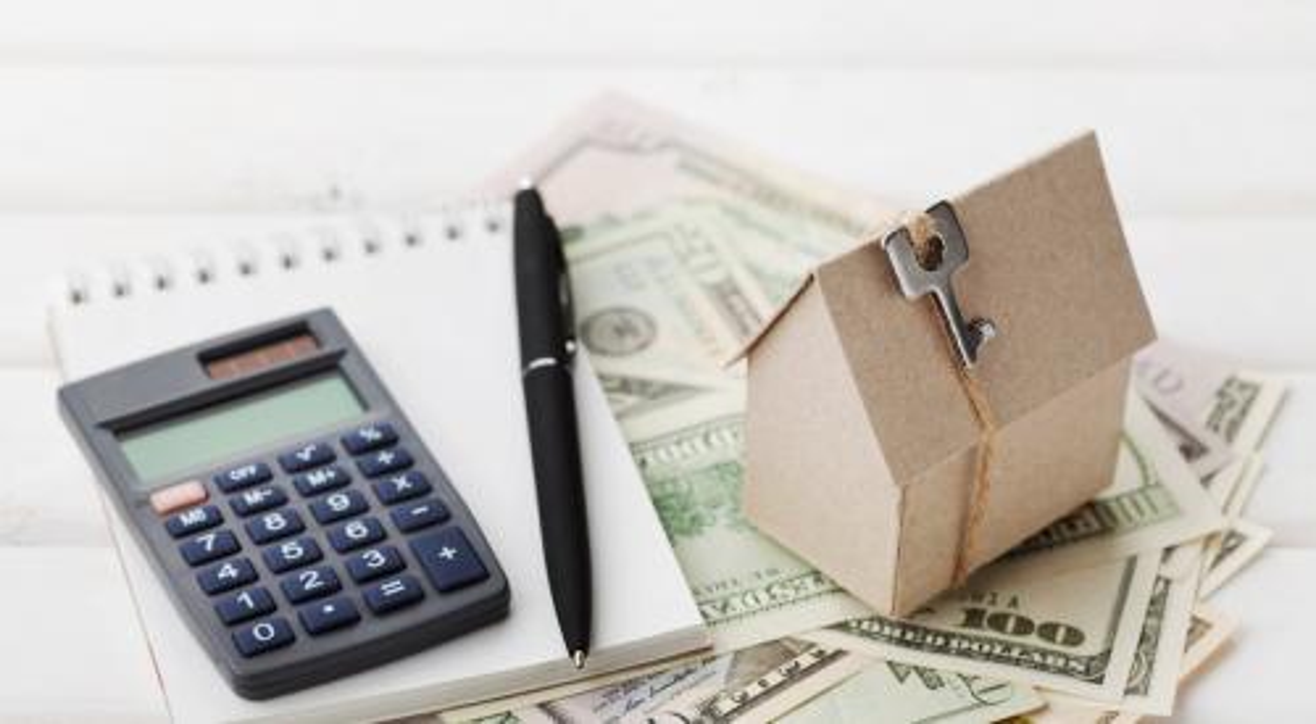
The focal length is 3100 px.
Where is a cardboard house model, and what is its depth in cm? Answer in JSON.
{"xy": [914, 409], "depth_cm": 66.2}
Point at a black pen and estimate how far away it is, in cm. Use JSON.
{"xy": [551, 414], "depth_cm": 73.1}
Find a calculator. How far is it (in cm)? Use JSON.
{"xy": [288, 504], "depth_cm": 69.9}
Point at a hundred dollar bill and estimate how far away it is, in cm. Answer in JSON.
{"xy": [1022, 627], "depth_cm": 69.2}
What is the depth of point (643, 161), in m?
0.862
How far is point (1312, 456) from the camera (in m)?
0.753
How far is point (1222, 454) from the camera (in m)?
0.750
